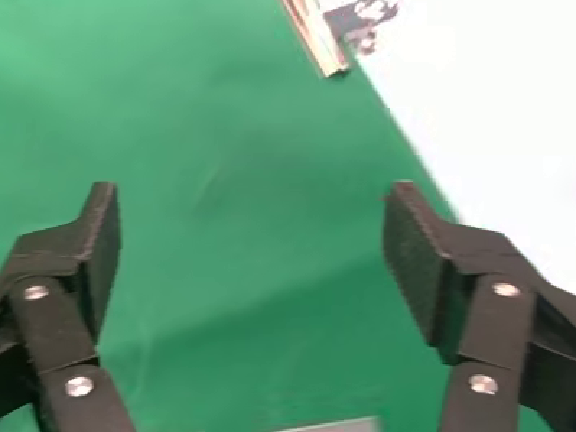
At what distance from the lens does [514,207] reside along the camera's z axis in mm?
331

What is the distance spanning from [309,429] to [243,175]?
0.423 feet

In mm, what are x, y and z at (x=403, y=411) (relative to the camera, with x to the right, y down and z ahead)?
(46, 80, 269)

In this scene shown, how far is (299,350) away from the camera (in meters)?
0.28

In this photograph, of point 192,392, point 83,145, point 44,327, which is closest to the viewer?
point 44,327

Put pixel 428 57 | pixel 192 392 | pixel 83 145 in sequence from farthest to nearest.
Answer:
1. pixel 428 57
2. pixel 83 145
3. pixel 192 392

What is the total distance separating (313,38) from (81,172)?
0.516 ft

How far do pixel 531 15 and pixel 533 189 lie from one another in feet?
0.43

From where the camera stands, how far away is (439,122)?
0.35m

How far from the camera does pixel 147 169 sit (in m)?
0.31

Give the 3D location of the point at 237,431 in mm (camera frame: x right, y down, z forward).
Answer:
(-21, 86, 257)

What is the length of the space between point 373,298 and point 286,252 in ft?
0.15

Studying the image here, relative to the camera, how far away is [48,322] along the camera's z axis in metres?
0.10

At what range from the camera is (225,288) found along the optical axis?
0.29 metres

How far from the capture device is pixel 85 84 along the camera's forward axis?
0.34m

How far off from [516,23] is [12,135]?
30.4cm

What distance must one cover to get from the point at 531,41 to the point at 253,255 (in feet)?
0.74

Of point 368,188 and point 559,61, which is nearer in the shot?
point 368,188

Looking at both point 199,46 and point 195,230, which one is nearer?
point 195,230

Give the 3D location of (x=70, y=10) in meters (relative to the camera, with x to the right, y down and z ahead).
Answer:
(-0.131, -0.123, 0.360)

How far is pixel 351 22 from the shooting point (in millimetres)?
380

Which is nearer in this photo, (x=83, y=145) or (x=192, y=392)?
(x=192, y=392)

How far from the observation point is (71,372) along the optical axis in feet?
0.29
